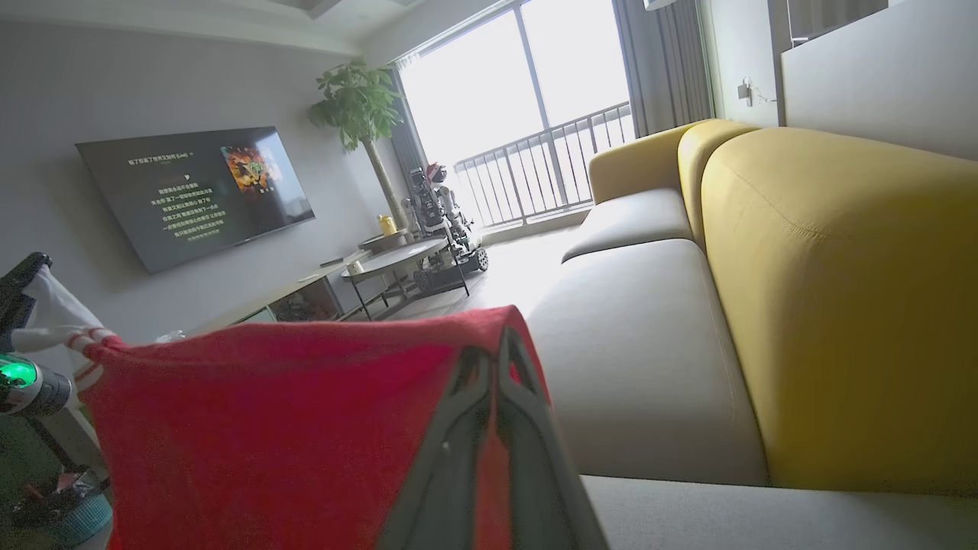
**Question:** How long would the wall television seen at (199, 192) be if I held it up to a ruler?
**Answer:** 1.17 m

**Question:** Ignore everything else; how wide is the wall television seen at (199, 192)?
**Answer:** 0.74 m

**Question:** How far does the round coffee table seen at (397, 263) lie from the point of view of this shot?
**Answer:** 2.45 m

